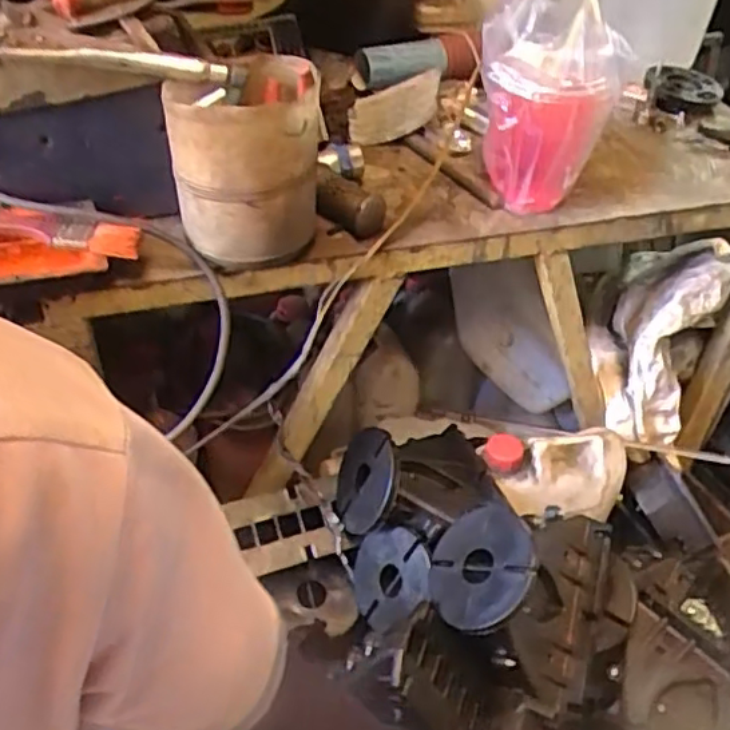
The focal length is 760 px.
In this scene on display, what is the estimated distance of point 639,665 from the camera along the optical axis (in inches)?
30.20

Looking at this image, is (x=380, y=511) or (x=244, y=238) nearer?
(x=244, y=238)

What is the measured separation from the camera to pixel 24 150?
0.680 metres

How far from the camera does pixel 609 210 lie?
81.1 cm

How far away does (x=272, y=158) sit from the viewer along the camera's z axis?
60.9 cm

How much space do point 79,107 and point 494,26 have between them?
1.338 ft

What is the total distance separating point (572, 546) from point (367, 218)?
0.409 m

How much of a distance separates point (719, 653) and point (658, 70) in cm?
74.2

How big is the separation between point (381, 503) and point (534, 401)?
32.2 centimetres

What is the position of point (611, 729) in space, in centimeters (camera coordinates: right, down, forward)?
(23.2, 34.2, 71.0)

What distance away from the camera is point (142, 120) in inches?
27.25

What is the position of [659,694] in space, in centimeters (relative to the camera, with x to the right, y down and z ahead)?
(29.4, 32.8, 75.4)

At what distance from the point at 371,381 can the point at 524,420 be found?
0.757 ft

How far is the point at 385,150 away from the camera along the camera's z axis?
89.6 cm

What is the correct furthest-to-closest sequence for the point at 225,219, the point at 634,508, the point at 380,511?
the point at 634,508
the point at 380,511
the point at 225,219

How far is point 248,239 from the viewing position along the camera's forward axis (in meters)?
0.669

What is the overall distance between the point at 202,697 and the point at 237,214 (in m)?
0.417

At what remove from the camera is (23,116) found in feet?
2.165

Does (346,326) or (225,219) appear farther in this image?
(346,326)

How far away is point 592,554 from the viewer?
0.810 metres

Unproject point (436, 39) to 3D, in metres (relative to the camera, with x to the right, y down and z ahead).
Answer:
(0.096, -0.435, 1.012)

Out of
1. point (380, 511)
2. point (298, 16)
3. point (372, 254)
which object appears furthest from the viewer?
point (298, 16)

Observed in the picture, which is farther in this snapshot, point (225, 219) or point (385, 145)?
point (385, 145)
